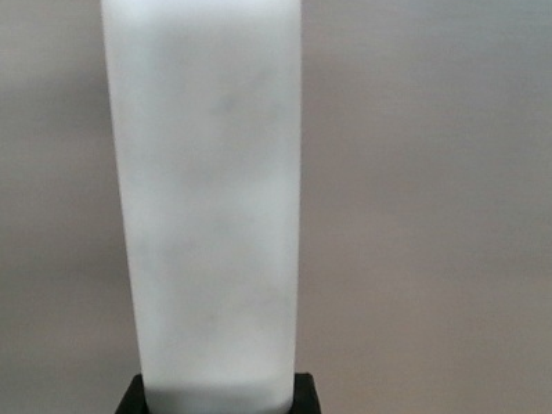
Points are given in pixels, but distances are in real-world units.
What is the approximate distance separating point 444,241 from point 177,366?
0.652 feet

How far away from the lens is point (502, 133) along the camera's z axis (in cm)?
26.7

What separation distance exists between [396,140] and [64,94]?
17.4 cm

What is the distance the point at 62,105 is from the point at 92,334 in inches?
5.41

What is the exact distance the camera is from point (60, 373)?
33.1 cm

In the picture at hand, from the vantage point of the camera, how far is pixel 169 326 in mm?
122

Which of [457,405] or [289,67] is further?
[457,405]

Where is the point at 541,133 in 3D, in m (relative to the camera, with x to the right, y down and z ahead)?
(0.130, -0.036, 0.265)

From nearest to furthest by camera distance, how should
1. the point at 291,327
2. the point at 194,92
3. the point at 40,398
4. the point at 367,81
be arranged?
the point at 194,92
the point at 291,327
the point at 367,81
the point at 40,398

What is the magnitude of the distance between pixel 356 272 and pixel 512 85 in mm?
123

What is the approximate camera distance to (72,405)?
33.8 cm

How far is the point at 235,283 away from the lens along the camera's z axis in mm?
117

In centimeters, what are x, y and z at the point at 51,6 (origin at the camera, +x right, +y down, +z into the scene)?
(-11.2, -10.1, 26.3)

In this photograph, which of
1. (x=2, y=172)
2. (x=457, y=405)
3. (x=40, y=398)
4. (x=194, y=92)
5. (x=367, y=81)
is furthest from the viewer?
(x=40, y=398)

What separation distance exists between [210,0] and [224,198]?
0.124 ft

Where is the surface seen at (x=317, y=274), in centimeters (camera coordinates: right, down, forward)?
(2.3, 3.8, 29.8)

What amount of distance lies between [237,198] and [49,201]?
0.221 metres

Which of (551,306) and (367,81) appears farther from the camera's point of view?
(551,306)

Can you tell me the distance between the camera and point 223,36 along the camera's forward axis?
9.7cm

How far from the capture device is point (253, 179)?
0.111 meters

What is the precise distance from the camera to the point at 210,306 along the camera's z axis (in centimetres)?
11.8

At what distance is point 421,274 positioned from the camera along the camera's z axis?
0.294m
